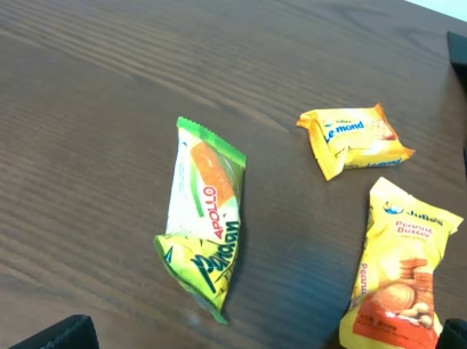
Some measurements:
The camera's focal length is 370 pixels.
- Camera's view: is rightward or leftward the way to push the green packet seen at (196, 245) so it ends up touching the yellow packet seen at (389, 324)?
- rightward
- If the yellow packet seen at (389, 324) had been mistakenly moved to exactly where the green packet seen at (196, 245) is, which way would it need to go back in the image, right or left?
- right
- Would a line sliding down from the top of the photo reach the yellow packet seen at (389, 324) before the green packet seen at (196, 245)?
- no
